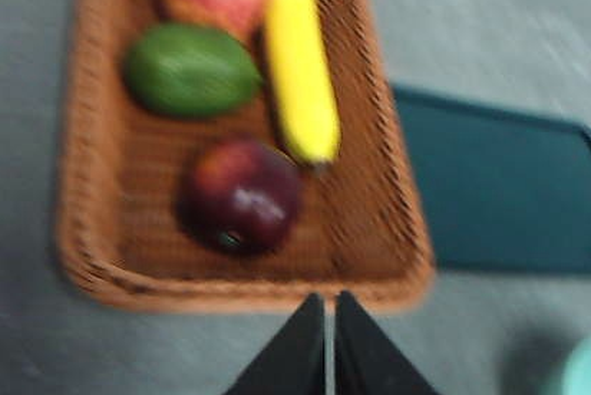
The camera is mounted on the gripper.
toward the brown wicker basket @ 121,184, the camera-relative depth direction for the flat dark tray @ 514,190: closer
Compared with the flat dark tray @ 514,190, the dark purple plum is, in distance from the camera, closer.
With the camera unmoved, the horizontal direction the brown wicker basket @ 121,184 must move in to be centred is right.
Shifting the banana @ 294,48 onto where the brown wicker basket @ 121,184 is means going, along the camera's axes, 92 millimetres left, 86 millimetres down and 64 millimetres back.
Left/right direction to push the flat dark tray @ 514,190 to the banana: left.
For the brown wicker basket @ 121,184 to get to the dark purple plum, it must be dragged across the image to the right.
